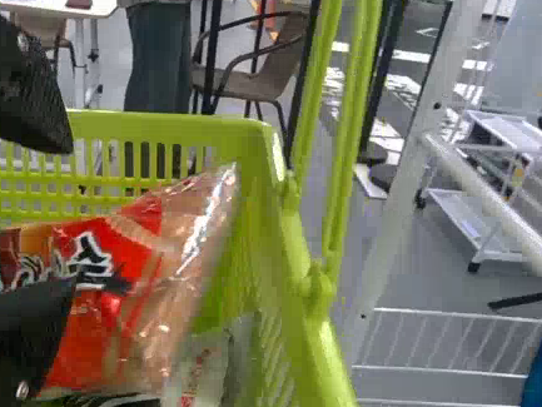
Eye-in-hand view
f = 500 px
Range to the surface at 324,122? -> 337.8 cm.
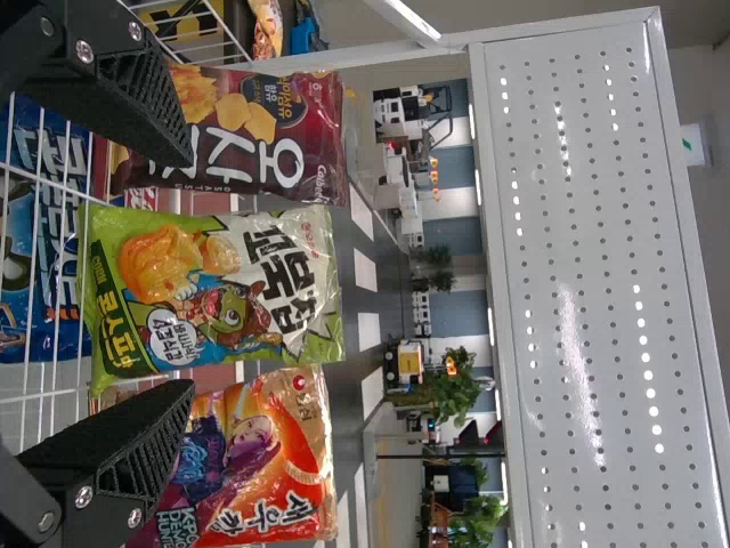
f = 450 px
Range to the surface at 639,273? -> 42.2 cm.
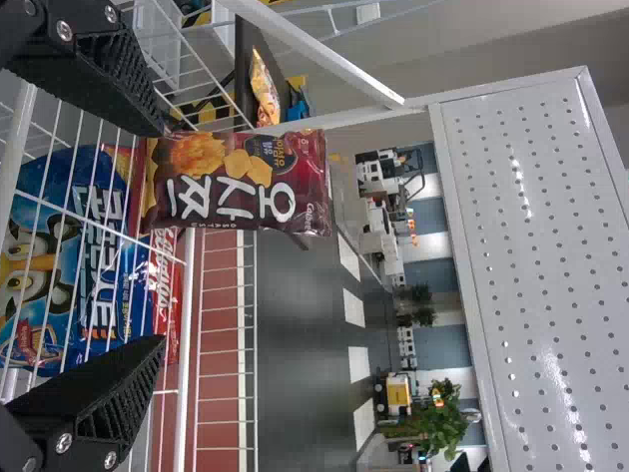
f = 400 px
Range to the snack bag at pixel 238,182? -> 47.5 cm.
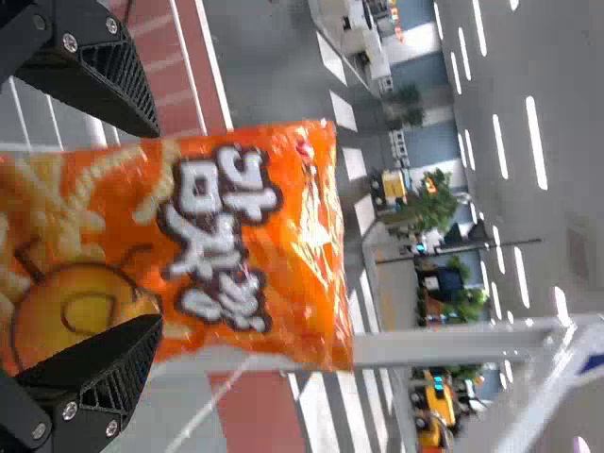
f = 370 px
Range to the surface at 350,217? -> 546.5 cm.
